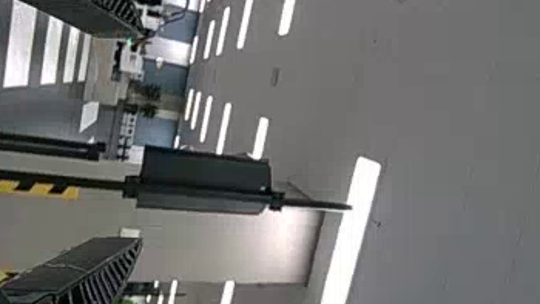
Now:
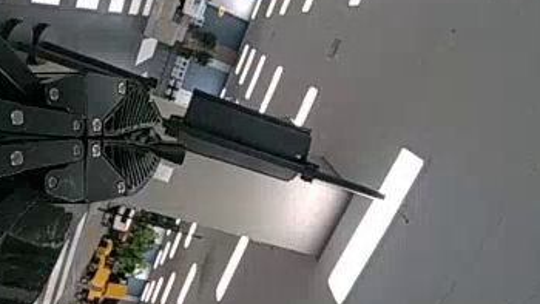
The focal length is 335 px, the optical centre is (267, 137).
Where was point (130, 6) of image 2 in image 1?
[63, 75]
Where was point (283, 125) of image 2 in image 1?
[241, 161]
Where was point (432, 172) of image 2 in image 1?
[391, 171]
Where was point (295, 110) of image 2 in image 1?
[251, 143]
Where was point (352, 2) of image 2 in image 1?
[281, 31]
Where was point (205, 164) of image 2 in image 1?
[173, 217]
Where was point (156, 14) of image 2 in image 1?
[93, 77]
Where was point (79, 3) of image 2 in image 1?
[7, 83]
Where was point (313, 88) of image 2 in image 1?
[264, 119]
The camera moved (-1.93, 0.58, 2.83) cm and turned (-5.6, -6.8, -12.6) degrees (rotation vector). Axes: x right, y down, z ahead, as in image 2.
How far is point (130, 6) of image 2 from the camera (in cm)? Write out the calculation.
In image 1: (63, 75)
Lens distortion: small
With the camera's turn undone = (63, 75) rotated by (5.6, 6.8, 12.6) degrees = (130, 8)
Shift in y = 8 - 6 = 2 px, too small to triangulate
Depth ≈ 432.1 cm
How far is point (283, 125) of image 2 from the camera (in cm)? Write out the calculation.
In image 1: (241, 161)
Lens distortion: small
With the camera's turn undone = (241, 161) rotated by (5.6, 6.8, 12.6) degrees = (280, 127)
Shift in x = 280 - 283 = -3 px, too small to triangulate
Depth ≈ 183.3 cm
